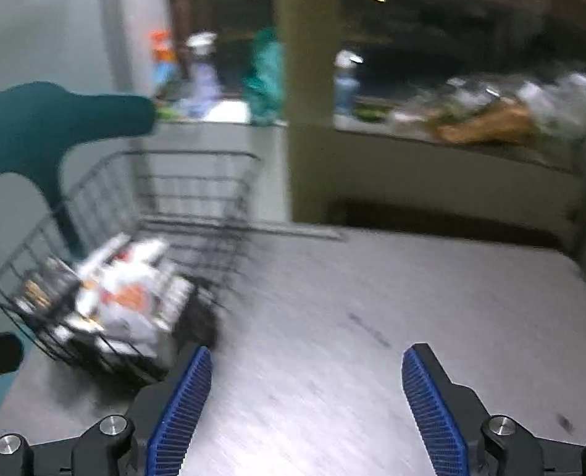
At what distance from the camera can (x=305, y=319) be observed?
0.37m

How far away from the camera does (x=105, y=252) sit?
372 millimetres

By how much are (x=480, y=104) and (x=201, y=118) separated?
0.76 meters

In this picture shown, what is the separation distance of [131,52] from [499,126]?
98.6 cm

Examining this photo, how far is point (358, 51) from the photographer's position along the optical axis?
0.93m

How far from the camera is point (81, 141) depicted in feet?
1.43

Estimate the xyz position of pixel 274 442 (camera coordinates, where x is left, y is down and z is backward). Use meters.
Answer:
(0.016, 0.163, -0.272)

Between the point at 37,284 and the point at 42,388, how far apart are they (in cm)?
12.6

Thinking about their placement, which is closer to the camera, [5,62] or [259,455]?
[259,455]

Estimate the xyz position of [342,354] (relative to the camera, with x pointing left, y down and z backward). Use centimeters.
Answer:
(-4.5, 10.7, -33.6)

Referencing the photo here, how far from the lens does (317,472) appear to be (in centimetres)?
24.9

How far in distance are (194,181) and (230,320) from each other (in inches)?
32.56

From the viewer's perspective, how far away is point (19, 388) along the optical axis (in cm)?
29.6

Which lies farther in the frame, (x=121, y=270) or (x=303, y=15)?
(x=303, y=15)

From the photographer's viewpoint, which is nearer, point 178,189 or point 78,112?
point 78,112

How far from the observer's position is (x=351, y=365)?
325mm

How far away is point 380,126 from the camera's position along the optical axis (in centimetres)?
92.3

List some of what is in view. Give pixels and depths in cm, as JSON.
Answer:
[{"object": "basket", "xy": [183, 183], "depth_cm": 113.7}, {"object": "packets", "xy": [121, 294], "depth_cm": 24.1}]
